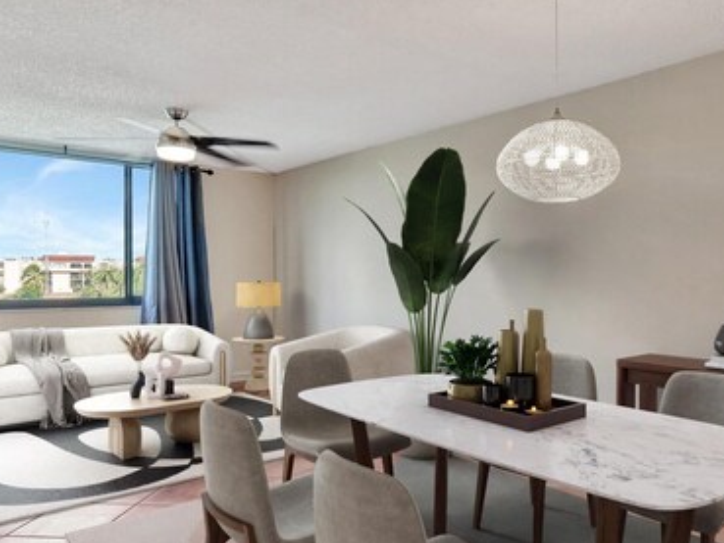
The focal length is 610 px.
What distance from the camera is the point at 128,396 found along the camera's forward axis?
4.43 metres

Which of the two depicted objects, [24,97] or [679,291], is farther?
[24,97]

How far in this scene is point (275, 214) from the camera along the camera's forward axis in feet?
23.8

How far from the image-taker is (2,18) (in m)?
3.07

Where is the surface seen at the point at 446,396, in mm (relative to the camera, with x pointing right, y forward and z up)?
(318, 2229, -465)

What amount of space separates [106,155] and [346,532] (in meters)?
5.92

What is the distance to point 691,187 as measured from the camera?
321 centimetres

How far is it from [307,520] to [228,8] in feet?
7.10

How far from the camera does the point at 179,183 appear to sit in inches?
262

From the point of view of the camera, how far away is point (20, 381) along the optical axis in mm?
5039

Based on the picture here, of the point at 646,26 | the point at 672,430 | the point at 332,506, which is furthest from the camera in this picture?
the point at 646,26

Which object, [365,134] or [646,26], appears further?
[365,134]

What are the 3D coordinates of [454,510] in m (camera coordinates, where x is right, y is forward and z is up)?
(0.49, 3.14, -1.26)

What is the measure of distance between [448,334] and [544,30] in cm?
262

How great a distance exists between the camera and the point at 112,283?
6597 mm

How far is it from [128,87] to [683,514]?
3.85 meters

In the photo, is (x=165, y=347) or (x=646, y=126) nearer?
(x=646, y=126)

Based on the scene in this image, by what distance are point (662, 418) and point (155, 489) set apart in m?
2.85

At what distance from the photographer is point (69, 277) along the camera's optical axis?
6379 millimetres

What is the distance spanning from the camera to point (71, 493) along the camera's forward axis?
3.59 metres

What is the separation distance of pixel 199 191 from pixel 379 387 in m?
4.73

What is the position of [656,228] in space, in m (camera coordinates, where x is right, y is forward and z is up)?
(1.71, 3.37, 0.25)

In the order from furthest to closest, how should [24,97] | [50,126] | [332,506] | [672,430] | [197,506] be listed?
1. [50,126]
2. [24,97]
3. [197,506]
4. [672,430]
5. [332,506]
